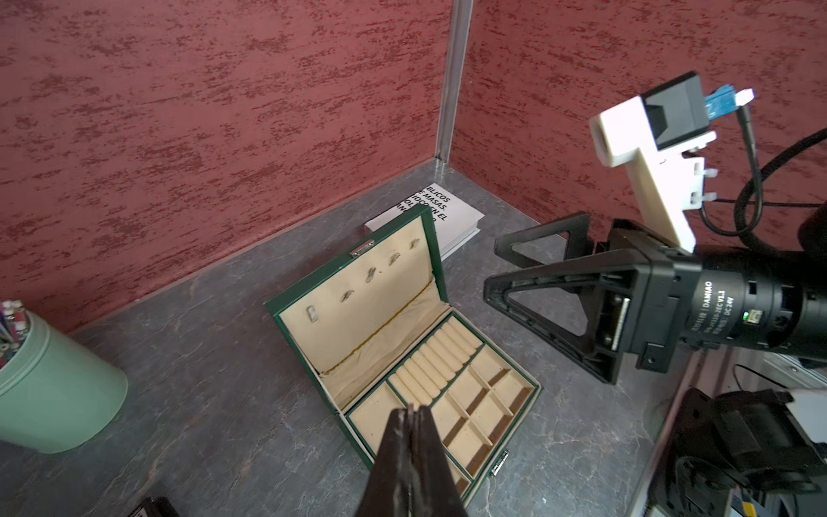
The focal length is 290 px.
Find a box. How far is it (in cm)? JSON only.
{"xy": [386, 347], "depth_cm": 41.4}
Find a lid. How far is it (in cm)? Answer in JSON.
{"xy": [328, 313], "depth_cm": 35.0}
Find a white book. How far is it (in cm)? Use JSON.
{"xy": [458, 218], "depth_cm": 64.4}
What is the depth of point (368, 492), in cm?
6.3
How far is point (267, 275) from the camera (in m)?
0.57
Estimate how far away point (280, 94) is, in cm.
51.7
